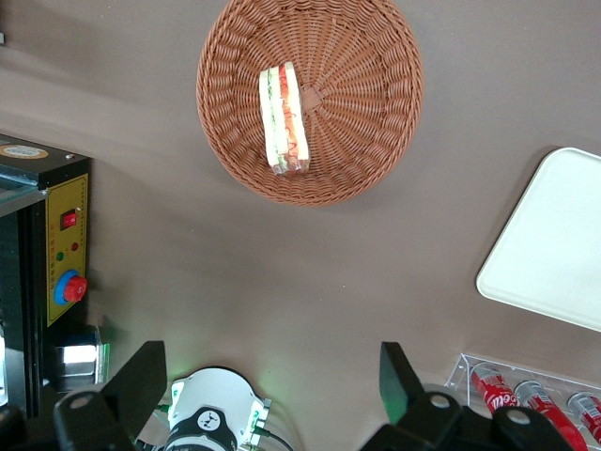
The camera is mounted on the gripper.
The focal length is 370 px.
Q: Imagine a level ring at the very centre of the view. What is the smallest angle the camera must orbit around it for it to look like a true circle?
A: Approx. 22 deg.
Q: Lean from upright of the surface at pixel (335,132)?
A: Approx. 87 deg.
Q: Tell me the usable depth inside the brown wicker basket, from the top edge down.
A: Approx. 0.04 metres.
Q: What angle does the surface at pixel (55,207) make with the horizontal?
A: Approx. 89 deg.
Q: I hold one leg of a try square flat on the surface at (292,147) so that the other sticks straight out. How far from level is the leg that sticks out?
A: Approx. 52 deg.
